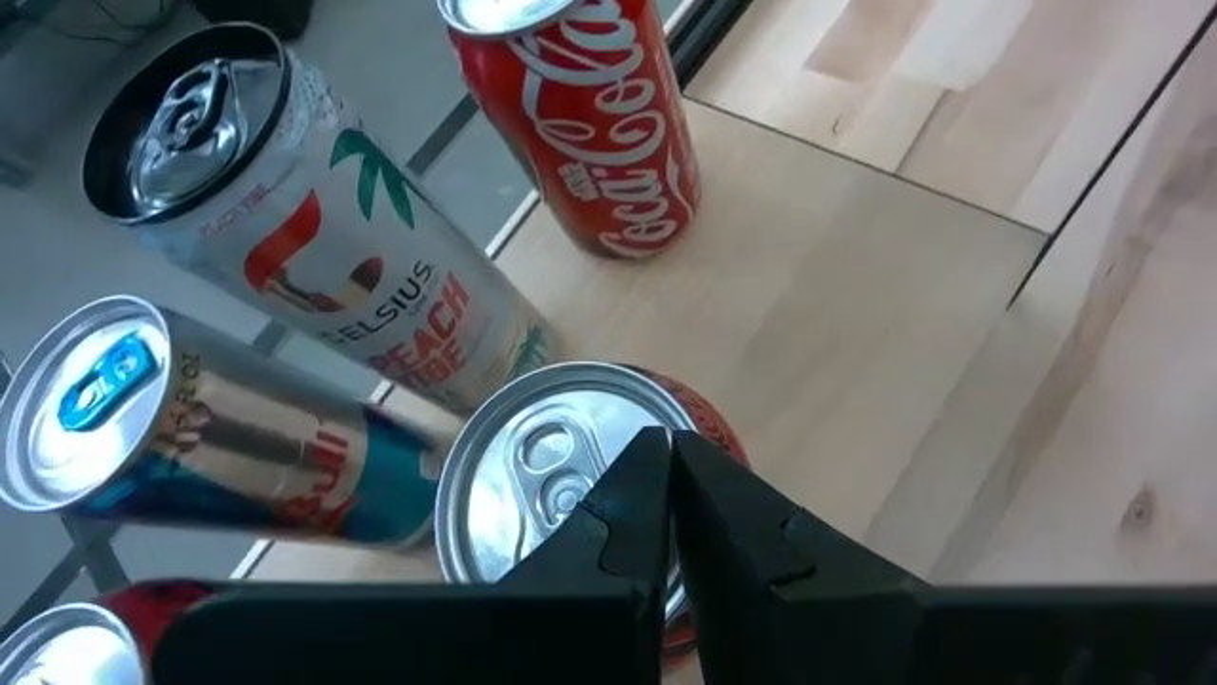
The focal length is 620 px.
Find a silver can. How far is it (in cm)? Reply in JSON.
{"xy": [238, 164], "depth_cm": 12.2}
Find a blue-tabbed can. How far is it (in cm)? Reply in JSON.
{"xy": [166, 429], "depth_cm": 13.5}
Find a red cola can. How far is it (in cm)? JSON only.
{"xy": [86, 644], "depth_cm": 12.9}
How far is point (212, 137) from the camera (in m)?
0.129
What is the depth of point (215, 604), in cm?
3.4
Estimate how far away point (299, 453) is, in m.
0.169
